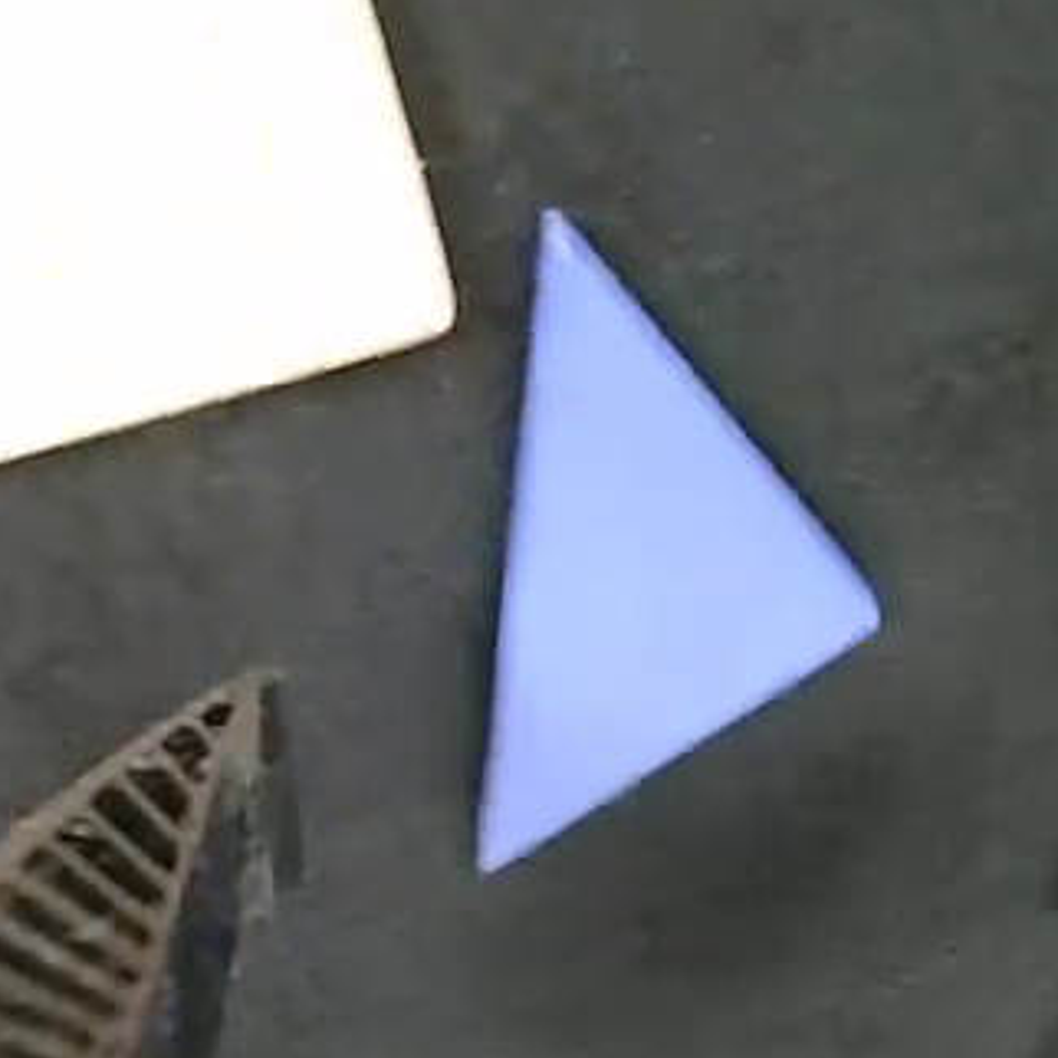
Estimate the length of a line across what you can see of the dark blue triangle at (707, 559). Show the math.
Actual size ≈ 3.4 cm
Opposite edges: (508, 539), (861, 575)
Size in the image = √((861 − 508)² + (575 − 539)²) = 355 px
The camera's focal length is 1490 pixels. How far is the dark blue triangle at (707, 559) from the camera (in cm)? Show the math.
Distance = focal length × actual size / size in the image = 1490 × 3.4 / 355 = 14.3 cm
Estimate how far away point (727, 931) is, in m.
0.168
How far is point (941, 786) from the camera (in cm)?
15.9
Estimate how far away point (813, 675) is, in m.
0.153
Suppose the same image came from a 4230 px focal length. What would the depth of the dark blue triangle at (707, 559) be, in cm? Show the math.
Distance = focal length × actual size / size in the image = 4230 × 3.4 / 355 = 40.5 cm
